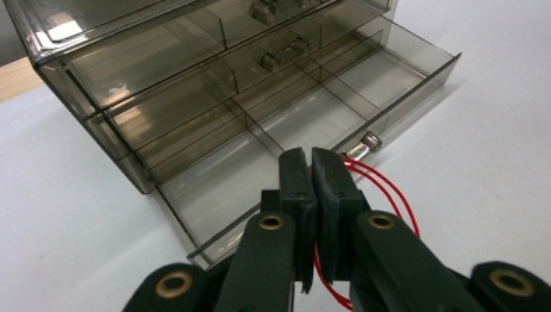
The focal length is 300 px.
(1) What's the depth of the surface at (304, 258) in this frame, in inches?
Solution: 3.2 in.
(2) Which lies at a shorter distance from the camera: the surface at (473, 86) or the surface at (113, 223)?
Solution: The surface at (113, 223).
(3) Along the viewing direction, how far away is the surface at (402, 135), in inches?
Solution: 8.7 in.
